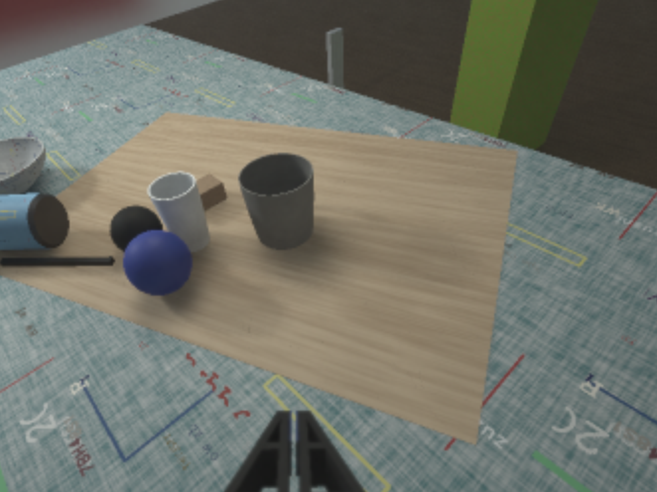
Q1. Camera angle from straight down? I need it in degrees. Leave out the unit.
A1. 47

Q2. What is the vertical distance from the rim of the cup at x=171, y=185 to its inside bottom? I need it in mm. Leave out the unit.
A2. 74

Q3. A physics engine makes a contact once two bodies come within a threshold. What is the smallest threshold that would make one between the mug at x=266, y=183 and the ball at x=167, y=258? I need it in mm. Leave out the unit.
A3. 74

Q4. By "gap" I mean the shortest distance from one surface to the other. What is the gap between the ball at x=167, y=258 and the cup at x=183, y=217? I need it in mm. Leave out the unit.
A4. 14

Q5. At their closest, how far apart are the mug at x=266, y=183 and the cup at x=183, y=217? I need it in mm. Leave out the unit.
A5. 45

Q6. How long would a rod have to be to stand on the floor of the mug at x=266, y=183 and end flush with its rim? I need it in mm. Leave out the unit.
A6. 75

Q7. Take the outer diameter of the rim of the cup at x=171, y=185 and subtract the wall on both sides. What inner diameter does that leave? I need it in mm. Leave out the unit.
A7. 47

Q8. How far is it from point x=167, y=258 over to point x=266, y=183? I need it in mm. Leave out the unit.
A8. 151

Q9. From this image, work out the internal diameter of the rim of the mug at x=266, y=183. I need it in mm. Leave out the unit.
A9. 76

